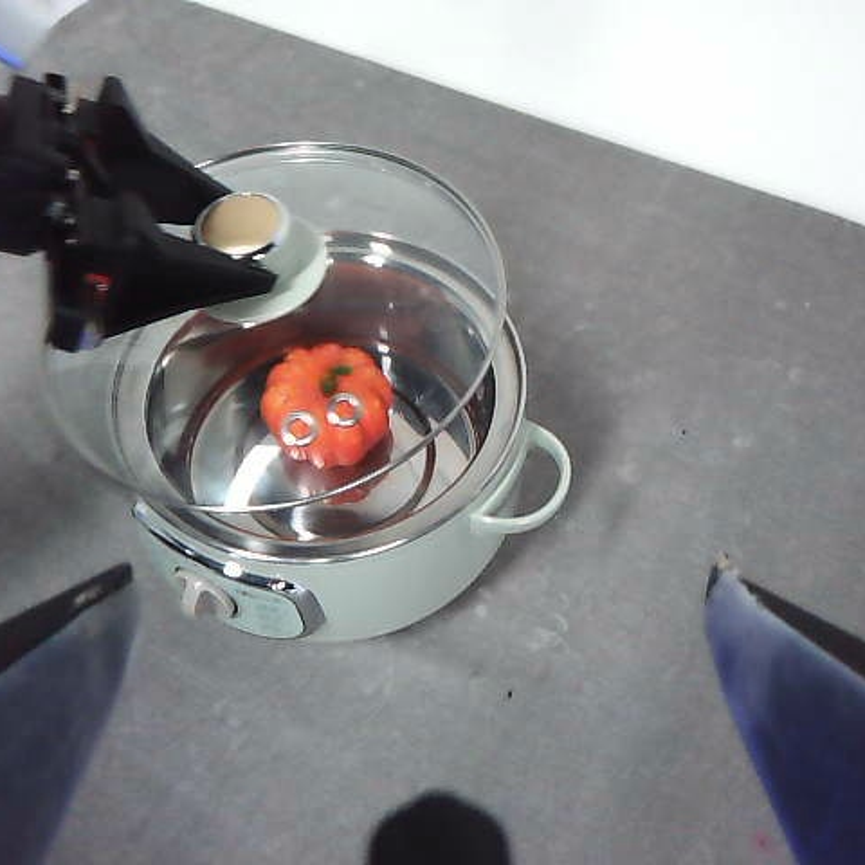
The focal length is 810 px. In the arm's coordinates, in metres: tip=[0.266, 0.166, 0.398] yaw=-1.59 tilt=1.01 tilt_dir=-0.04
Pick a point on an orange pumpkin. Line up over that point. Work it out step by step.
Orange pumpkin: at (325, 404)
Going straight down, the gripper lands: below the picture
Error right in the picture ≈ -0.049 m
Error up in the picture ≈ 0.243 m
Picture right, in the arm's axes = (cos(yaw), sin(yaw)) = (cos(-1.59), sin(-1.59)) = (-0.019, -1.000)
Picture up, in the arm's axes = (-sin(yaw), cos(yaw)) = (1.000, -0.019)
Move = error right * picture right + error up * picture up = -0.049 * (-0.019, -1.000) + 0.243 * (1.000, -0.019) = (0.244, 0.044) m
Goal = tip + move = (0.266, 0.166) + (0.244, 0.044) = (0.510, 0.210) m
Distance to move = sqrt(0.244^2 + 0.044^2) = 0.248 m
Lined up before the move (within 0.02 m)? 0.248 >= 0.02, so no
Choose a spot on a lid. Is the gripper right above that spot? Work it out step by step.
Lid: at (381, 316)
Going straight down, the gripper lands: below the picture
Error right in the picture ≈ -0.018 m
Error up in the picture ≈ 0.316 m
Picture right, in the arm's axes = (cos(yaw), sin(yaw)) = (cos(-1.59), sin(-1.59)) = (-0.019, -1.000)
Picture up, in the arm's axes = (-sin(yaw), cos(yaw)) = (1.000, -0.019)
Move = error right * picture right + error up * picture up = -0.018 * (-0.019, -1.000) + 0.316 * (1.000, -0.019) = (0.316, 0.012) m
Goal = tip + move = (0.266, 0.166) + (0.316, 0.012) = (0.582, 0.178) m
Distance to move = sqrt(0.316^2 + 0.012^2) = 0.316 m
Lined up (within 0.02 m)? 0.316 >= 0.02, so no
